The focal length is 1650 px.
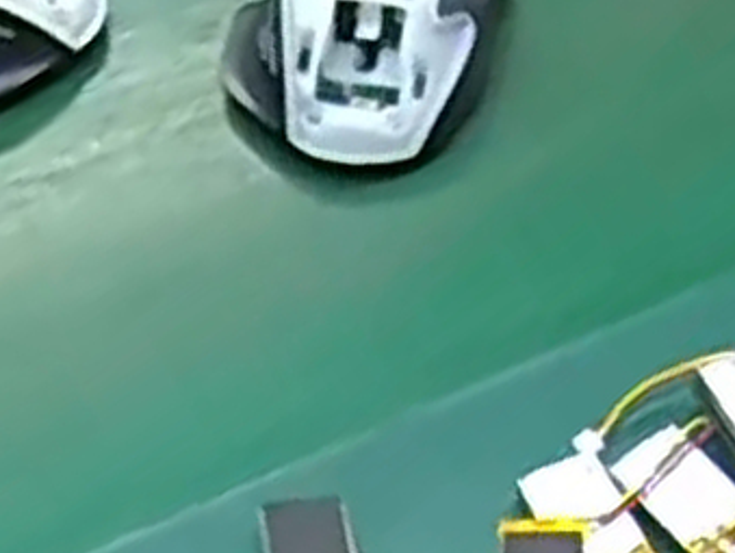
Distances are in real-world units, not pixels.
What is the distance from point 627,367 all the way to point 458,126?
0.295 ft

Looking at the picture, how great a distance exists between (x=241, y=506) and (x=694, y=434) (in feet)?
0.353

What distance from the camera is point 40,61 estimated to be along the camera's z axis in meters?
0.482

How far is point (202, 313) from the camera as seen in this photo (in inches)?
18.88

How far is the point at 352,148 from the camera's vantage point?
464 mm

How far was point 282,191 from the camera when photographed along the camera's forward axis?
0.480m

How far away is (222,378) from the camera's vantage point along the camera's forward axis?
0.482 m

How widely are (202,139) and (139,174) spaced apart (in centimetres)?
2.2

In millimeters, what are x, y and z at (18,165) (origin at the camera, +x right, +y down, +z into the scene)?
(-98, -31, 466)

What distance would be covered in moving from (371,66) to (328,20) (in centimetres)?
1.8

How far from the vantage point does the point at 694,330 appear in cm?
48.4

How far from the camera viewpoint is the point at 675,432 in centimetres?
38.5

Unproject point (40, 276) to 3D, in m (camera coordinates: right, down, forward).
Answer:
(-0.090, 0.000, 0.456)

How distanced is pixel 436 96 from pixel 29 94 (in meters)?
0.124

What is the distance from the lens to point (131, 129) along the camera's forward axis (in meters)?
0.476

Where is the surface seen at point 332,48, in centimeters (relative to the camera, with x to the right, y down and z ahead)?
(-1.0, -6.6, 47.4)

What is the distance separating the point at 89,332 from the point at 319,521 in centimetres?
12.2

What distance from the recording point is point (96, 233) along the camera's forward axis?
46.2 cm
